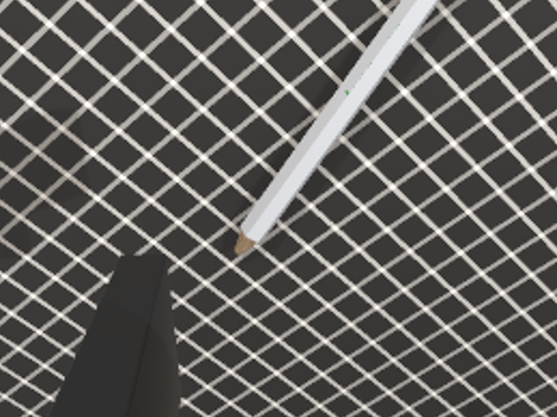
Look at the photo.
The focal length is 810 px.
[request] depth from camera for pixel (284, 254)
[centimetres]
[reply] 22.7 centimetres
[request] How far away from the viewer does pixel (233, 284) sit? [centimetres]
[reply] 23.4 centimetres
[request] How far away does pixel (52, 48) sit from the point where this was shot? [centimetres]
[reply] 19.1 centimetres
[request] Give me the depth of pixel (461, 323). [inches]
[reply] 9.5 inches
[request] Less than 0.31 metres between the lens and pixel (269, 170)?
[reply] yes
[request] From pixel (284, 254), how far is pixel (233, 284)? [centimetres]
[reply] 1.8 centimetres
